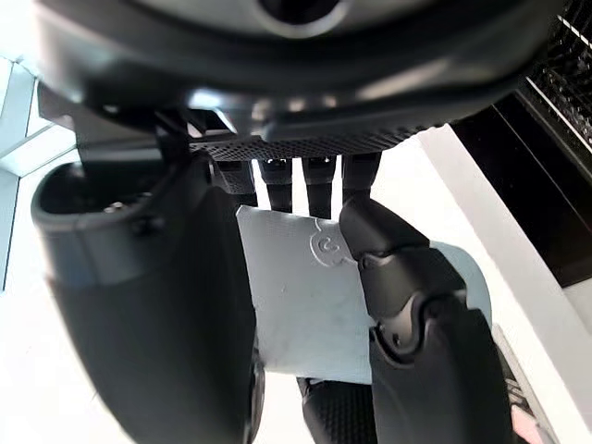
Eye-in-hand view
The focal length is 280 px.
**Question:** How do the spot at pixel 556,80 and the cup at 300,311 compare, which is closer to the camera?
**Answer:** the cup at 300,311

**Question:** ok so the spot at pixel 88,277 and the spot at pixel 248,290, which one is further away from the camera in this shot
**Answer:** the spot at pixel 248,290

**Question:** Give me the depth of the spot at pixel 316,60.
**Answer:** around 0.043 m

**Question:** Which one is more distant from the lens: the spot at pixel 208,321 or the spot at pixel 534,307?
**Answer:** the spot at pixel 534,307

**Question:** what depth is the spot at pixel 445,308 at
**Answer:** around 0.073 m

